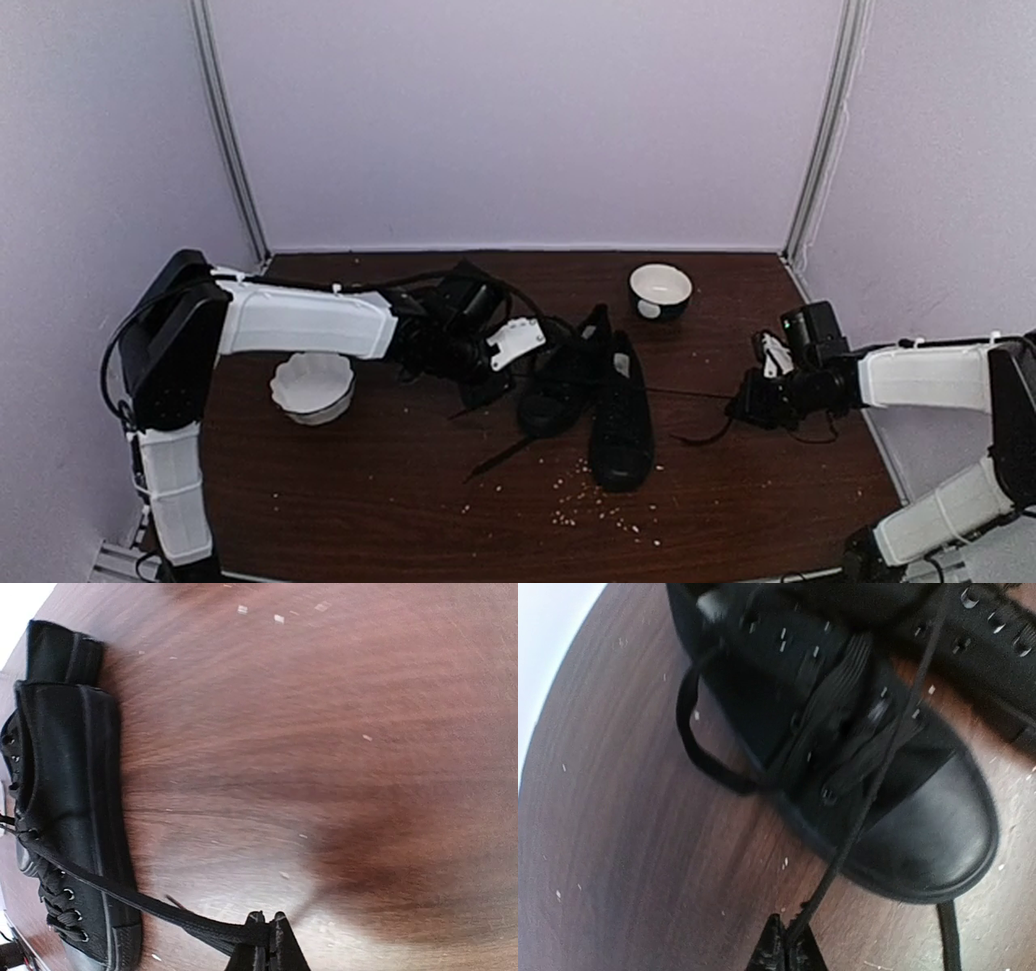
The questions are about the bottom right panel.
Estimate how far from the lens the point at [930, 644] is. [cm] 10.1 centimeters
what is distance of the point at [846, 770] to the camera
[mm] 101 millimeters
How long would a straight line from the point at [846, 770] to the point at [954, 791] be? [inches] 1.7 inches
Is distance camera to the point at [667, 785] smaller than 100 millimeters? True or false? false
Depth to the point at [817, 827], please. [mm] 113 millimeters
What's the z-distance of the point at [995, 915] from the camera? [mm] 112 millimeters
